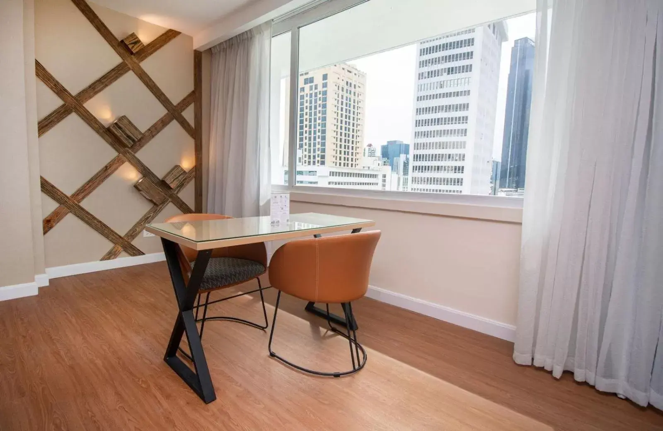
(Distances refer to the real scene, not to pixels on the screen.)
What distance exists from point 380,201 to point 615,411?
1.86 m

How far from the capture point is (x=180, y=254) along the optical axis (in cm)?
182

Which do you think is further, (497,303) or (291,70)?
(291,70)

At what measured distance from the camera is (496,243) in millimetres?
2270

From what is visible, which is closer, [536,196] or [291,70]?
[536,196]

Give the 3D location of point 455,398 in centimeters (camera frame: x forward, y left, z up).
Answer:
(164, -58, -86)

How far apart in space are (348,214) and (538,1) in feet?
6.39

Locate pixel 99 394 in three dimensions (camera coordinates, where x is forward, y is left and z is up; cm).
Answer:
(161, 106, -82)

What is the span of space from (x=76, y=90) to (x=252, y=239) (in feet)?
9.75

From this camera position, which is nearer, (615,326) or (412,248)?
(615,326)

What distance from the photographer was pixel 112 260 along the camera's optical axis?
3715 mm

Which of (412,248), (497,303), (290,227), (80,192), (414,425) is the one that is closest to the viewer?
(414,425)

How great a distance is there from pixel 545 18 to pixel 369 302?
7.26 ft

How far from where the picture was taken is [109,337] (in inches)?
84.9

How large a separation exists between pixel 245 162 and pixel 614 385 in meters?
3.35

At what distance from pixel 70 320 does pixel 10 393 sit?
863 millimetres

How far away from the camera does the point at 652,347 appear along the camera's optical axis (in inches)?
63.9

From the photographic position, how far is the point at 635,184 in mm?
1609

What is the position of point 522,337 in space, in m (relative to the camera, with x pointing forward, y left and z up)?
(1.96, -1.07, -0.68)

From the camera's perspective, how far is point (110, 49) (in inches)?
139

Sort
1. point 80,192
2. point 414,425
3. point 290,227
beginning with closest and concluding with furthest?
point 414,425 < point 290,227 < point 80,192

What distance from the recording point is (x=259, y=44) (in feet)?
11.7

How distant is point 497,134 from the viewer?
235cm
